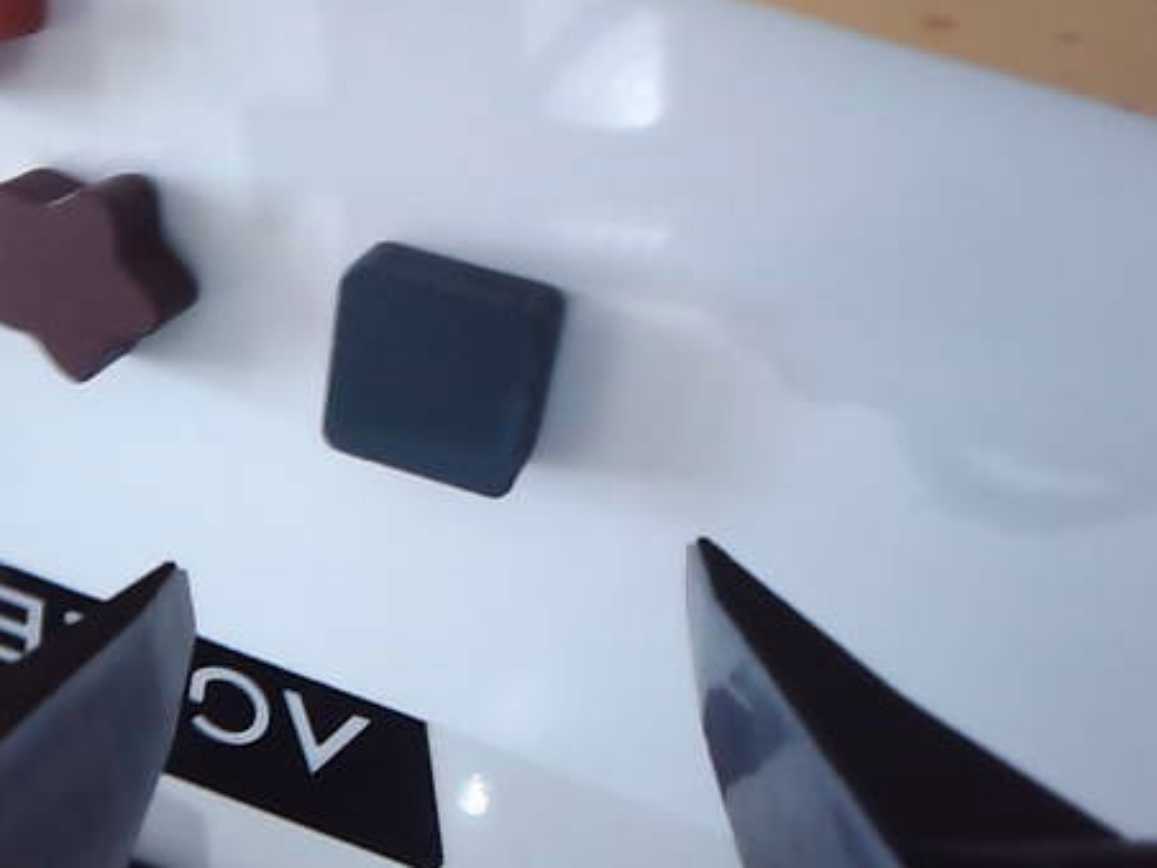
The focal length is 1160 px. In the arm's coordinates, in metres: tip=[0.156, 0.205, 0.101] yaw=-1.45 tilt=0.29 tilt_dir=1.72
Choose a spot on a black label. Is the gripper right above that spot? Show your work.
Black label: pixel (336, 782)
Where the gripper would land: (527, 436)
Error right in the image ≈ -0.051 m
Error up in the image ≈ -0.137 m
Image right, in the arm's axes = (cos(yaw), sin(yaw)) = (cos(-1.45), sin(-1.45)) = (0.121, -0.993)
Image up, in the arm's axes = (-sin(yaw), cos(yaw)) = (0.993, 0.121)
Move = error right × image right + error up × image up = -0.051 × (0.121, -0.993) + (-0.137) × (0.993, 0.121) = (-0.142, 0.034) m
New position = tip + move = (0.156, 0.205) + (-0.142, 0.034) = (0.014, 0.239) m
Length of the move = √((-0.142)² + 0.034²) = 0.146 m
Lined up (within 0.02 m)? 0.146 ≥ 0.02, so no
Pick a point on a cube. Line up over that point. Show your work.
Cube: pixel (438, 367)
Where the gripper would land: (527, 436)
Error right in the image ≈ -0.014 m
Error up in the image ≈ 0.009 m
Image right, in the arm's axes = (cos(yaw), sin(yaw)) = (cos(-1.45), sin(-1.45)) = (0.121, -0.993)
Image up, in the arm's axes = (-sin(yaw), cos(yaw)) = (0.993, 0.121)
Move = error right × image right + error up × image up = -0.014 × (0.121, -0.993) + 0.009 × (0.993, 0.121) = (0.007, 0.015) m
New position = tip + move = (0.156, 0.205) + (0.007, 0.015) = (0.163, 0.220) m
Length of the move = √(0.007² + 0.015²) = 0.017 m
Lined up to begin with (within 0.02 m)? 0.017 < 0.02, so yes
